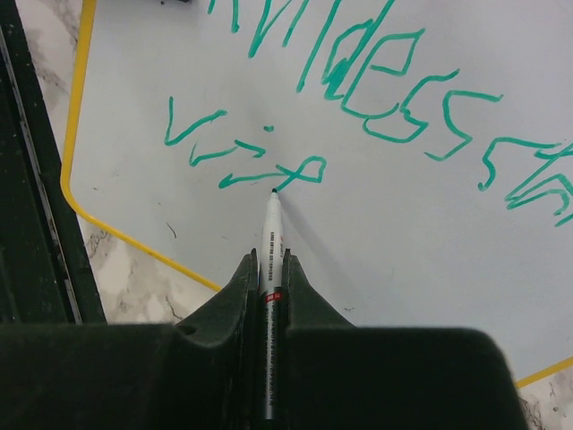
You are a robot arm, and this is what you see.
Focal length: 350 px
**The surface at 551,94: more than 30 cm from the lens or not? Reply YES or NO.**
NO.

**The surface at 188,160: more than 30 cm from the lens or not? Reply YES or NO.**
NO.

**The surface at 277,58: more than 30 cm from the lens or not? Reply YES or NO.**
NO.

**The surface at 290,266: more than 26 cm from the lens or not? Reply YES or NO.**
NO.

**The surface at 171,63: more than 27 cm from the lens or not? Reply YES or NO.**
NO.

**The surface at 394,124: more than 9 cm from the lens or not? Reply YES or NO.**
YES.

